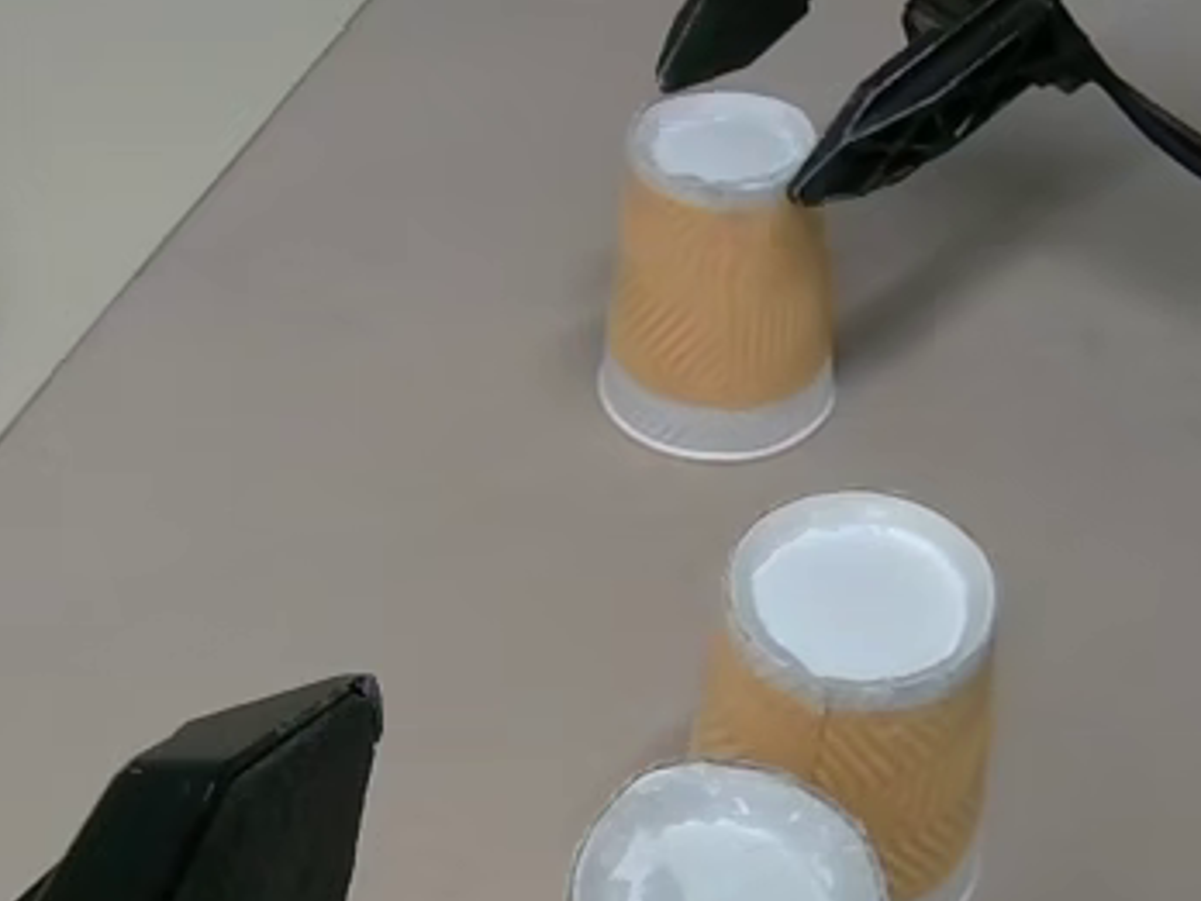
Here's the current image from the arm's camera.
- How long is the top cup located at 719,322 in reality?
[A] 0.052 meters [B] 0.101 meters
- B
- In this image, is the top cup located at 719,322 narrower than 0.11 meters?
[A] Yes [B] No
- A
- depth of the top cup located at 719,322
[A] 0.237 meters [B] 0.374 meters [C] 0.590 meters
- B
